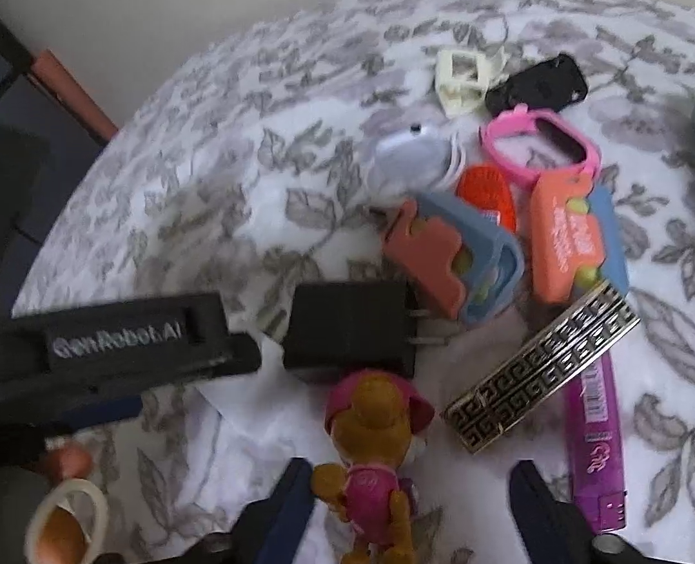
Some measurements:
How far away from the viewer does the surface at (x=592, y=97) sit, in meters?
0.201 m.

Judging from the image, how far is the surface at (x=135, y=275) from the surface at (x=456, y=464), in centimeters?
29.2 cm.

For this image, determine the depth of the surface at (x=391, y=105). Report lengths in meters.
0.268 m.

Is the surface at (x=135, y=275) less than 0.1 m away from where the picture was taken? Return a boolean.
False

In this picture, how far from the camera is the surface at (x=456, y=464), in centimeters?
13.5 cm.

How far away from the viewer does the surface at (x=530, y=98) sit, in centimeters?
19.6 cm.

